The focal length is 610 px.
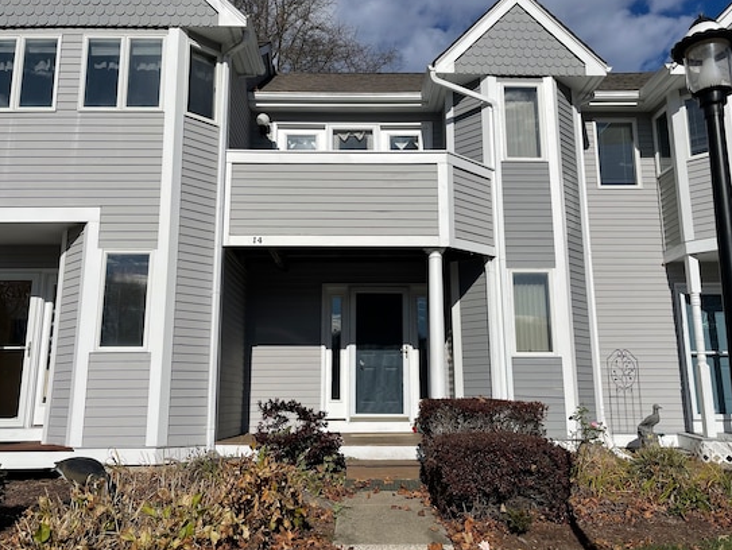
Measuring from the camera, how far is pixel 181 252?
839cm

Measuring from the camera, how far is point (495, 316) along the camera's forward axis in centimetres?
950

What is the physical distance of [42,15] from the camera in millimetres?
8744

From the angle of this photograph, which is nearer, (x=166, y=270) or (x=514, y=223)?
(x=166, y=270)

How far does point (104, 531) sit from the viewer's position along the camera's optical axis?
4513 mm

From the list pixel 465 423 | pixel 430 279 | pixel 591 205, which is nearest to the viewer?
pixel 465 423

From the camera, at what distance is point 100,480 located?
5017 mm

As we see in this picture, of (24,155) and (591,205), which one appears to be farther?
(591,205)

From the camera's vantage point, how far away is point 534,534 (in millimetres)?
5371

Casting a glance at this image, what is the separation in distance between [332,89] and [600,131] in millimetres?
5020

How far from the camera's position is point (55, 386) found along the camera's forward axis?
8.18 meters

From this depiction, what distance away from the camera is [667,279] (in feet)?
35.2

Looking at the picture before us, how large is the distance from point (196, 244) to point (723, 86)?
267 inches

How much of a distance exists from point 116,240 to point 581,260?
7.24 metres

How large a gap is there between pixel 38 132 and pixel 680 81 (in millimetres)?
9977

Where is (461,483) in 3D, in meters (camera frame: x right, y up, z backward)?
(0.87, -1.89, -5.62)

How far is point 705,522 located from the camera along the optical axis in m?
5.78

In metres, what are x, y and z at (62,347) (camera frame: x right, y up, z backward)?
(-4.04, -0.96, -8.20)

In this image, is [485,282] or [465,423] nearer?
[465,423]

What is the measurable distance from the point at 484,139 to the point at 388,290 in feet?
10.00

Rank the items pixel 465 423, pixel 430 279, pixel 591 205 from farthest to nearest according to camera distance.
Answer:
pixel 591 205, pixel 430 279, pixel 465 423

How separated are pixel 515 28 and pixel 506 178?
2.62 meters

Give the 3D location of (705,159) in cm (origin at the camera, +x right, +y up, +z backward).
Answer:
(553, 188, -996)
